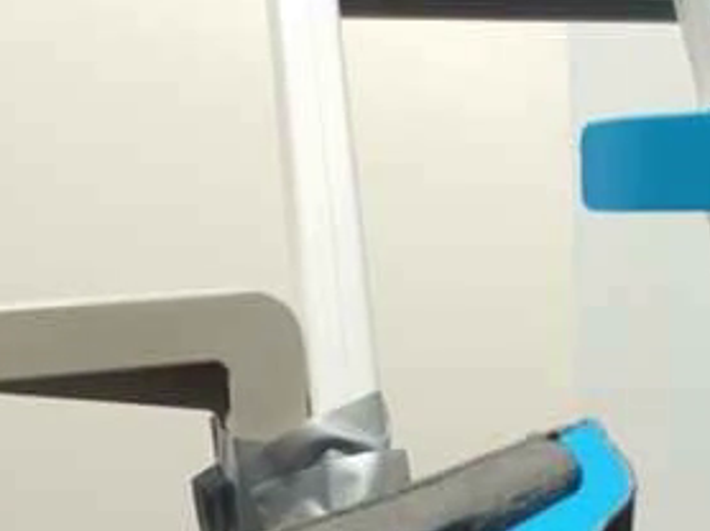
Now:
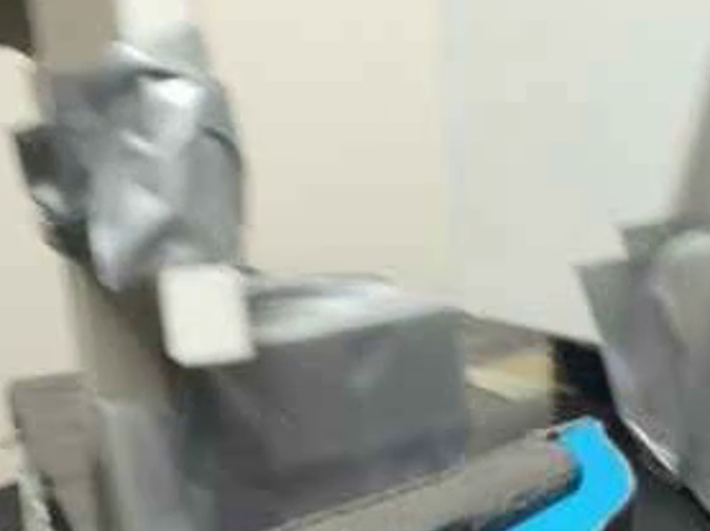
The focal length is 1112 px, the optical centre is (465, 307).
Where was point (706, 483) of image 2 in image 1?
out of view
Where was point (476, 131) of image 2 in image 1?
[614, 396]
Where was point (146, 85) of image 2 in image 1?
[332, 459]
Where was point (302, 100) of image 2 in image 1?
[434, 330]
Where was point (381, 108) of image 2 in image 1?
[510, 337]
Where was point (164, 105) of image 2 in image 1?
[347, 477]
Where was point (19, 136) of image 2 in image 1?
[200, 483]
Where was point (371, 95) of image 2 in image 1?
[500, 325]
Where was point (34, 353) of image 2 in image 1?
out of view
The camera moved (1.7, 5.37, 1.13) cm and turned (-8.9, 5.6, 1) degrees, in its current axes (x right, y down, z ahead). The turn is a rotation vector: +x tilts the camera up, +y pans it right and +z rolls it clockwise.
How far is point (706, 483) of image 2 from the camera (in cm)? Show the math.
Same point in image 1: out of view, so can't triangulate
Depth: about 47.1 cm
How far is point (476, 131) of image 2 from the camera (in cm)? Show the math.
Same point in image 1: (614, 396)
Lens distortion: small
With the camera's turn undone = (614, 396) rotated by (8.9, -5.6, -1) degrees = (504, 221)
Shift in y = 221 - 131 = 90 px
Pixels from centre = 221 - 307 = -86 px
Depth = (focal length * move down - pixels from centre * move ahead) / shift = (1112 * 5.37 - (-86) * 1.13) / 90 = (5971.44 - (-97.18)) / 90 = 6068.62 / 90 = 67.4 cm
